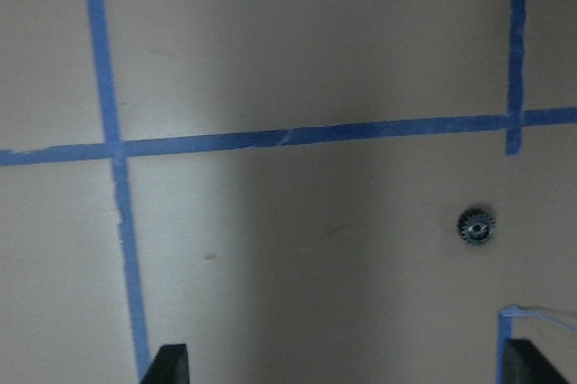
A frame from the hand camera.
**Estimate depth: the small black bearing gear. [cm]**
32.3 centimeters

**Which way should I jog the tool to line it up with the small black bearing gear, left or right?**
right

